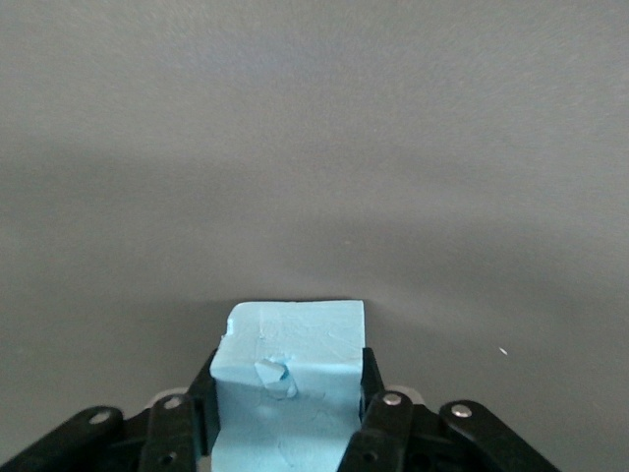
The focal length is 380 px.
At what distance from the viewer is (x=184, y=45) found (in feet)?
0.523

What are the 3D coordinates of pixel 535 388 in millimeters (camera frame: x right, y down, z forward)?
(117, 80, 203)

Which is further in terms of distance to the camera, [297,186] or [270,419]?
[297,186]

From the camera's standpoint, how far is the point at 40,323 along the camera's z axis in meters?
0.199

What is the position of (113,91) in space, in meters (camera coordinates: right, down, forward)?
(-0.090, -0.065, 0.166)

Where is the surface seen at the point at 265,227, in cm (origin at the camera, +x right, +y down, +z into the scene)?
(-2.5, -0.6, 18.1)

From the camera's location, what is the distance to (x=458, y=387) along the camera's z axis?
0.204 meters

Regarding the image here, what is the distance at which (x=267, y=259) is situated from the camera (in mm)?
186

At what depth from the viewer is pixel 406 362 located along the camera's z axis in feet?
0.655

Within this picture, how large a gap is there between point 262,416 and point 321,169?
0.345ft

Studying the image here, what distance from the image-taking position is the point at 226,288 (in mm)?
191

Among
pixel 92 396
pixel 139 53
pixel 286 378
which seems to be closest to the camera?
pixel 286 378

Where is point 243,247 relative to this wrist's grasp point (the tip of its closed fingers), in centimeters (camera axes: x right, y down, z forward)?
(-2.6, -5.9, 2.0)

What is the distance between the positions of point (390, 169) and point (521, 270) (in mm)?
82

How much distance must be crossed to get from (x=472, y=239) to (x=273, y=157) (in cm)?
10.1

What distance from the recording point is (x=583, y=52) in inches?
6.11

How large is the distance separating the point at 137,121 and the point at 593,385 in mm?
262

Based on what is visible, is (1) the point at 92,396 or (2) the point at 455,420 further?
(1) the point at 92,396

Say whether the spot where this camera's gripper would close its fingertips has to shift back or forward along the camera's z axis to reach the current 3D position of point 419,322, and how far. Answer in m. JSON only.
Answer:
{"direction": "forward", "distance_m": 0.029}

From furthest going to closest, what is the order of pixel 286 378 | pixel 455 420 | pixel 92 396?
pixel 92 396 → pixel 286 378 → pixel 455 420

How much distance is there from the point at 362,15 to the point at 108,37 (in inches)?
4.21

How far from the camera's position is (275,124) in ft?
0.552

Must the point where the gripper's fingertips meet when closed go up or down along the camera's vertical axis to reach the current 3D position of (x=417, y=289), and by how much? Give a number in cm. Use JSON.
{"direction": "up", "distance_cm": 3.8}

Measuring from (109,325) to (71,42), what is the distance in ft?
0.441

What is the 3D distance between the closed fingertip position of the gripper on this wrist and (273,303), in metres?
0.039

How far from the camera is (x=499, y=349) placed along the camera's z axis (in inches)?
7.68

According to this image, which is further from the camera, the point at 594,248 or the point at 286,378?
the point at 594,248
